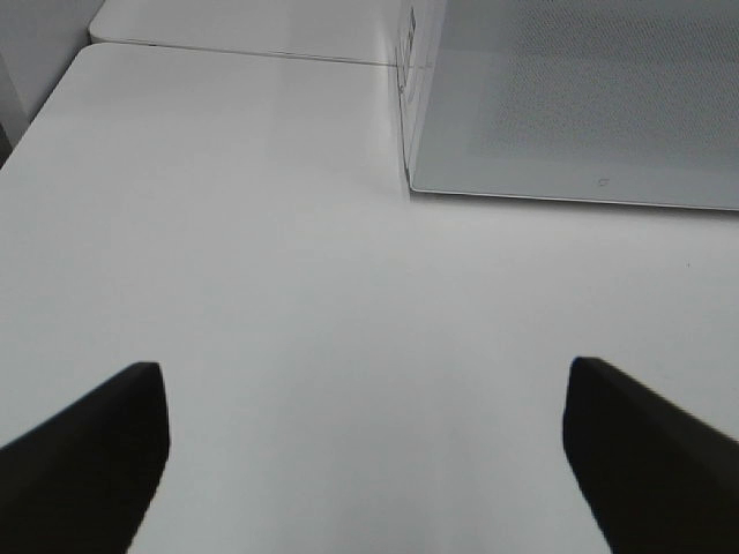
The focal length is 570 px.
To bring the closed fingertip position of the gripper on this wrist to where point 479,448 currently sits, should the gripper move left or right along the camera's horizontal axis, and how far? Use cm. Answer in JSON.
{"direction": "right", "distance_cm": 7.4}

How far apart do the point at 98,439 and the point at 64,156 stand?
0.522 m

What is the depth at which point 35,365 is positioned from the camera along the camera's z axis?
390 mm

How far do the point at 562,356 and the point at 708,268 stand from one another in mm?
178

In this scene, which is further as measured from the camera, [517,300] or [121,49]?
[121,49]

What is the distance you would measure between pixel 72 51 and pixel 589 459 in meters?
0.716

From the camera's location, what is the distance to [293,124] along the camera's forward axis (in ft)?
1.979

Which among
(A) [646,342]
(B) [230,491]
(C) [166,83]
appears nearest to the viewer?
(B) [230,491]

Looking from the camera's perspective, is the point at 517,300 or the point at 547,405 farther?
the point at 517,300

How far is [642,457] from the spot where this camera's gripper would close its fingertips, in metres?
0.053

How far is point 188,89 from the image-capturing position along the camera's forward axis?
0.630 m

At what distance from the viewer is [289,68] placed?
67.6cm

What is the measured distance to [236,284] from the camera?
452 millimetres

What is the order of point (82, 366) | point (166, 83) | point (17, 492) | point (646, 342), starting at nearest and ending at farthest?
point (17, 492), point (82, 366), point (646, 342), point (166, 83)

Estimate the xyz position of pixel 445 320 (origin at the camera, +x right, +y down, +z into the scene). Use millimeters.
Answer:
(61, 53, 445)

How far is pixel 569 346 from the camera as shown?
436 millimetres

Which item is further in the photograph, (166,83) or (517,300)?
(166,83)

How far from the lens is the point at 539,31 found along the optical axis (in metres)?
0.400

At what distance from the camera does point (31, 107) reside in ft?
1.895

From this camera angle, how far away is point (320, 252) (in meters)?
0.483

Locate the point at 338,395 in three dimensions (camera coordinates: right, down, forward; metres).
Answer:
(-0.020, 0.099, 0.393)

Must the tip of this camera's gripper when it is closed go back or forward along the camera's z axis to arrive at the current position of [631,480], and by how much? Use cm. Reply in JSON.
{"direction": "back", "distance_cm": 2.4}

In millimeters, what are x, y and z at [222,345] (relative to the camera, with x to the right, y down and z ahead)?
(-105, 68, 413)

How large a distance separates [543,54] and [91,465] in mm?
404

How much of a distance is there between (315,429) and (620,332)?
24.8 centimetres

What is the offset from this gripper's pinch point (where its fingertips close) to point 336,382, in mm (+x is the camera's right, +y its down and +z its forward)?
(-21, 60, 279)

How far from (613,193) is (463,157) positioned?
0.478ft
